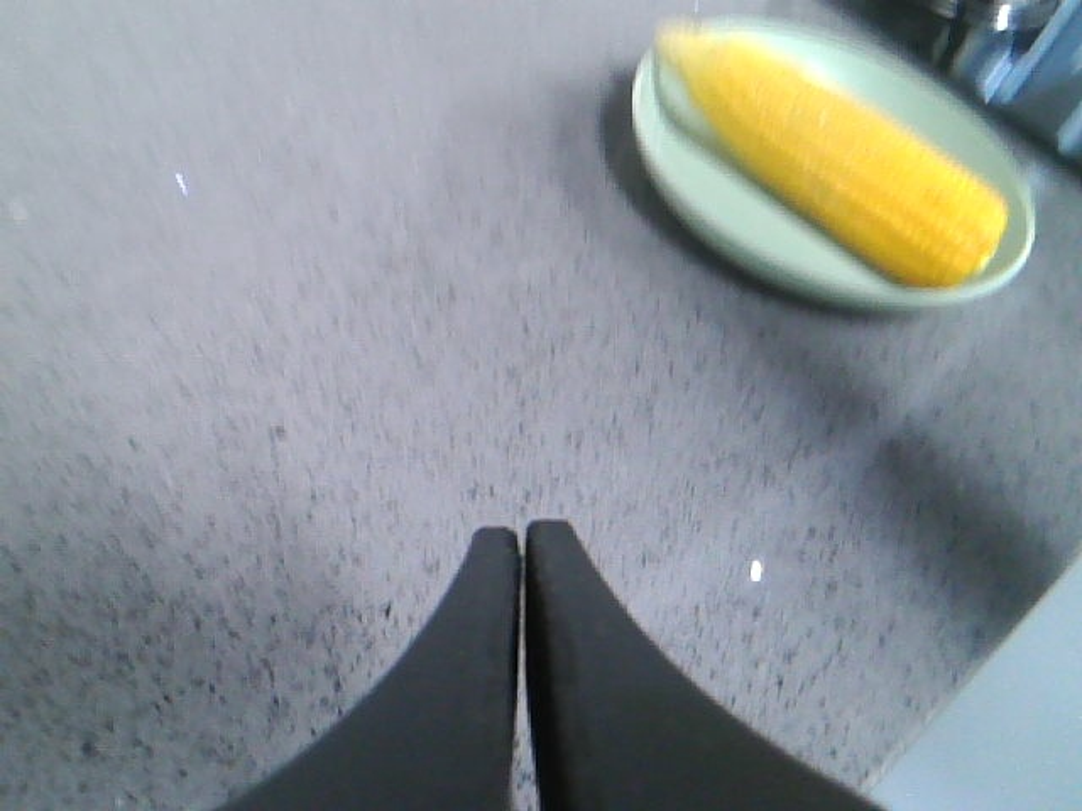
Prompt: What would the corn located at <841, 151> measure tip to tip?
Response: It measures roughly 18.4cm.

Prompt: How far off is the corn located at <841, 151> from whoever took this picture?
Response: 36.9cm.

